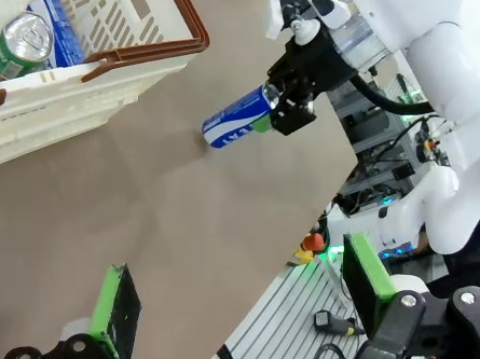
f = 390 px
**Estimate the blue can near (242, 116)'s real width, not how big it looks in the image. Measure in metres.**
0.046m or so.

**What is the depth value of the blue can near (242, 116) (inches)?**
21.3in or so.

